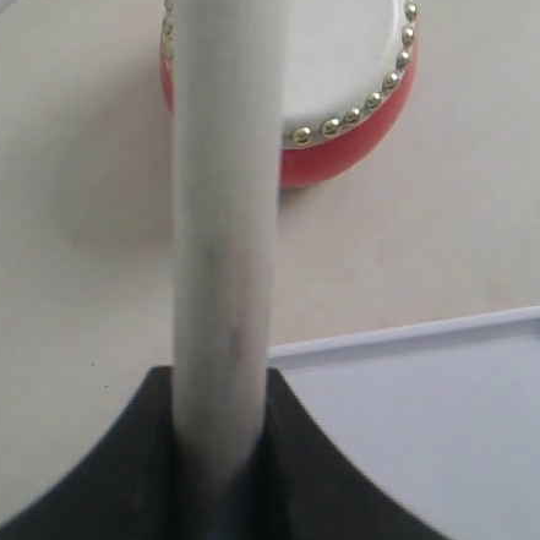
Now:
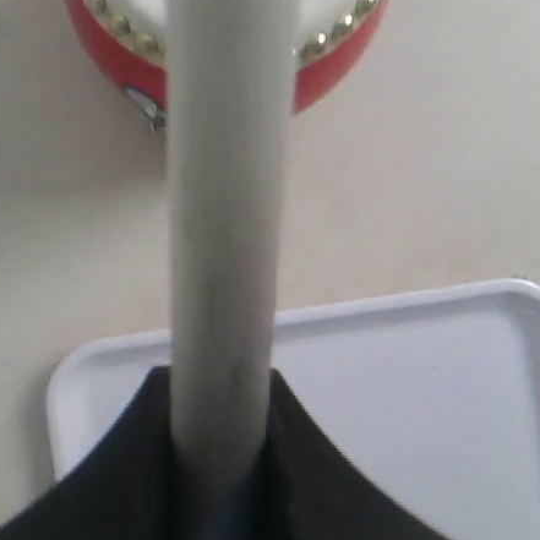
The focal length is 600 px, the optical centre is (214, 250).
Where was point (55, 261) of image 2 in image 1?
[149, 295]
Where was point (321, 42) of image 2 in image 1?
[356, 113]
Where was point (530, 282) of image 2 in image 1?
out of view
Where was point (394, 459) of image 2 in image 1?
[444, 469]
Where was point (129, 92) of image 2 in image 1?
hidden
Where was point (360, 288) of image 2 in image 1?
[406, 316]
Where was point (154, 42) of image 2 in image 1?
hidden
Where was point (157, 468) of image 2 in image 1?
on the gripper
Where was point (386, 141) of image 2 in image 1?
[423, 191]
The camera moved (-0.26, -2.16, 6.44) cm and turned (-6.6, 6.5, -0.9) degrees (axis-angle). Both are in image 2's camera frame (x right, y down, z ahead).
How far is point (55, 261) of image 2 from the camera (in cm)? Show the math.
Same point in image 1: (149, 295)
Lens distortion: small
Without the rotation = (149, 295) rotated by (6.6, -6.5, 0.9) degrees = (79, 224)
Parallax in y = 224 - 261 = -37 px
Pixels from centre = 224 - 250 = -26 px
Depth = (focal length * move down - pixels from centre * move ahead) / parallax = (600 * (-2.16) - (-26) * 6.44) / (-37) = (-1296 - (-167.44)) / (-37) = -1128.56 / (-37) = 30.5 cm
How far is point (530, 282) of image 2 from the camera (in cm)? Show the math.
Same point in image 1: out of view, so can't triangulate
Estimated depth: about 31.6 cm
